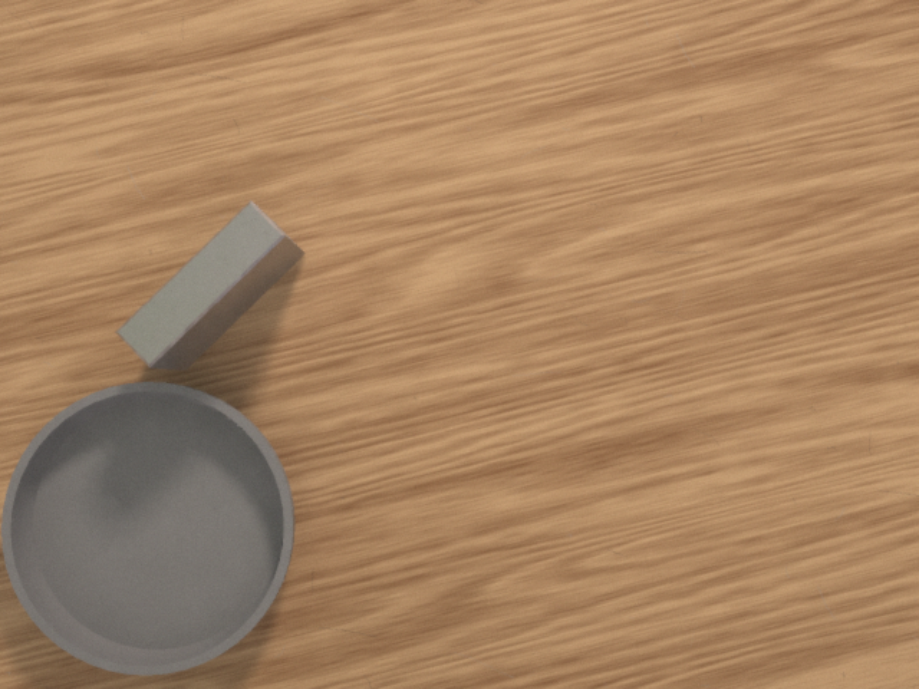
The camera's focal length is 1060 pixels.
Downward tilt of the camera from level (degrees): 87 degrees
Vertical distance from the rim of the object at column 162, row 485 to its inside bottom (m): 0.012m
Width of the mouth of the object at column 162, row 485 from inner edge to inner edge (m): 0.086m
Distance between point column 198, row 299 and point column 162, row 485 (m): 0.072m
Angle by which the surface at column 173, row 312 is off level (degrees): 0 degrees
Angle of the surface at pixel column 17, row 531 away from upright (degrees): 7 degrees
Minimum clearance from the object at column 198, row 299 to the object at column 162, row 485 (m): 0.004m
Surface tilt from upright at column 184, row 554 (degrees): 90 degrees
